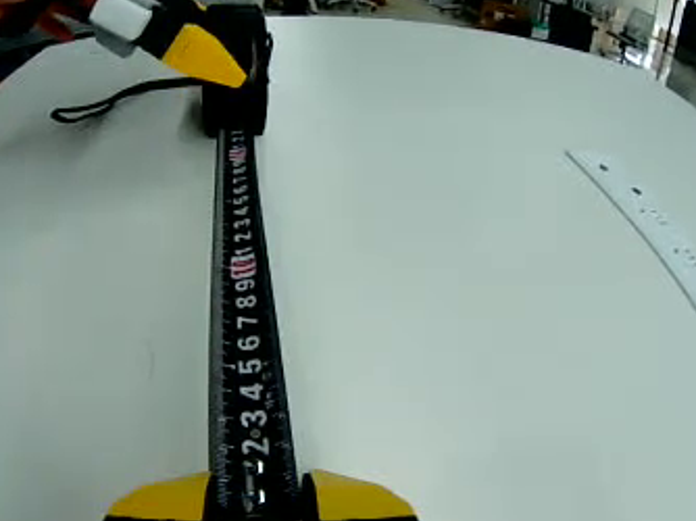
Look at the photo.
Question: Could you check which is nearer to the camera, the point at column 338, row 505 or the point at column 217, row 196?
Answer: It's the point at column 338, row 505.

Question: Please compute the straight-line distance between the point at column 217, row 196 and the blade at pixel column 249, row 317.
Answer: Around 85 mm, point to point.

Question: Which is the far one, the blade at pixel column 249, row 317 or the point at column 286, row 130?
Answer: I'd go with the point at column 286, row 130.

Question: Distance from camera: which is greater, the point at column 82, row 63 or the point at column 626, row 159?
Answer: The point at column 82, row 63 is farther.

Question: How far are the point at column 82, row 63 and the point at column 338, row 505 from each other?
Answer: I'd say 548 mm.

